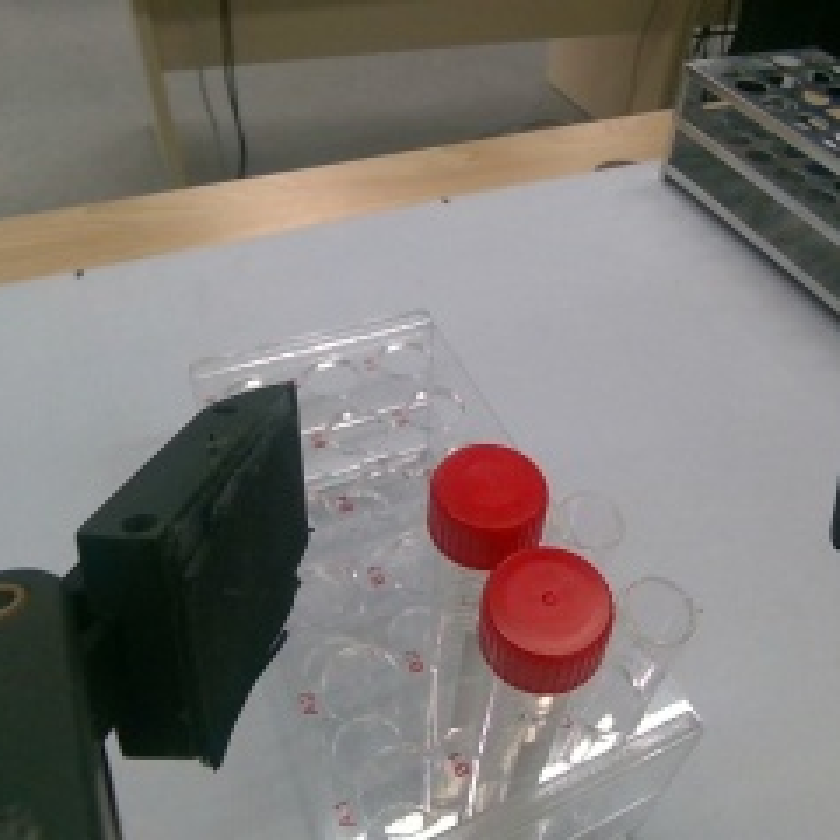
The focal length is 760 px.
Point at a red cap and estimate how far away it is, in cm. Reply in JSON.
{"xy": [547, 610], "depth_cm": 11.7}
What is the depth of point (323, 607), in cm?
17.7
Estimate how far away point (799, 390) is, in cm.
35.0
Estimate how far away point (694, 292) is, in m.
0.40
